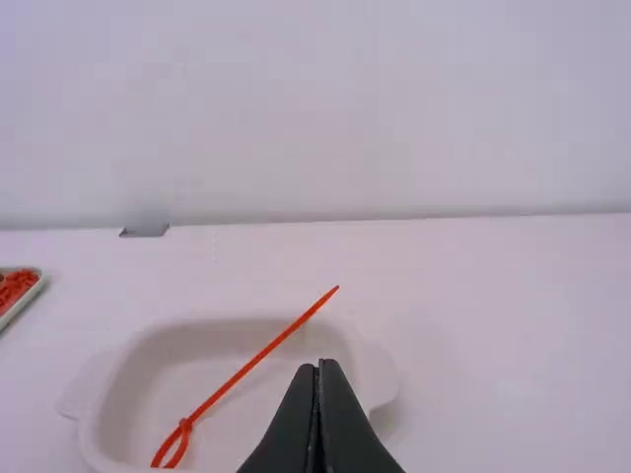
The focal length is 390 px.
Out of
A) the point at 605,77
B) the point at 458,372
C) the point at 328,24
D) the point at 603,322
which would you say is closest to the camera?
the point at 458,372

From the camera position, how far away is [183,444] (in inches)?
10.95

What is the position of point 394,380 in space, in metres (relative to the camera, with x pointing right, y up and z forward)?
(0.058, -0.104, 0.286)

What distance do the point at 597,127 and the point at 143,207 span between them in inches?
26.64

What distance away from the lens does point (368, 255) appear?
0.502 m

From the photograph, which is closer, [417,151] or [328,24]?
[328,24]

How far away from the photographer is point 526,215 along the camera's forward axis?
1.988 feet

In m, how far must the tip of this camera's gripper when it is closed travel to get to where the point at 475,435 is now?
0.251

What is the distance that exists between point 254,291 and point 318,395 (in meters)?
0.375

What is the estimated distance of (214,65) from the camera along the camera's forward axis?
49.7 cm

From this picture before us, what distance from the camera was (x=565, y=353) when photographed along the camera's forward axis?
35.3 cm

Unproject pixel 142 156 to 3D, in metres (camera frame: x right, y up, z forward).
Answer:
(-0.249, 0.121, 0.550)

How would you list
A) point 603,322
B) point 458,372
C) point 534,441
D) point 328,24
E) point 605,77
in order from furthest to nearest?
point 605,77 → point 328,24 → point 603,322 → point 458,372 → point 534,441

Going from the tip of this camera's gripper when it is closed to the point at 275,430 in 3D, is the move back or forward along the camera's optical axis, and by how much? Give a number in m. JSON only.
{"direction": "back", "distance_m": 0.032}

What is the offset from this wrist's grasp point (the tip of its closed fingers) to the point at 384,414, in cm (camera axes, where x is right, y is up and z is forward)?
(5.2, -10.1, 20.7)

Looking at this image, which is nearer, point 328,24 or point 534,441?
point 534,441

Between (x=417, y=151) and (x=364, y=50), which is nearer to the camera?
(x=364, y=50)

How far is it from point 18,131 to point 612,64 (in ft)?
2.652

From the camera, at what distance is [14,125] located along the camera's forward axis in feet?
1.719

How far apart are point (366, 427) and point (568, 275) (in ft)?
1.608

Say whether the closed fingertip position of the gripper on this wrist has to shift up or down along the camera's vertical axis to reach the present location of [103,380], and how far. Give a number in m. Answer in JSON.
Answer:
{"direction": "down", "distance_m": 0.069}

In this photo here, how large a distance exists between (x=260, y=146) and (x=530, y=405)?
1.438ft

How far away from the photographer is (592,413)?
0.986 ft

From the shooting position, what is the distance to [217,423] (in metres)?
0.296

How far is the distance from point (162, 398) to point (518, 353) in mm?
316

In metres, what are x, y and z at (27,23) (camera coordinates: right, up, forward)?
(-0.353, 0.266, 0.468)

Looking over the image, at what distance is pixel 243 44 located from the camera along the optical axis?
486 mm
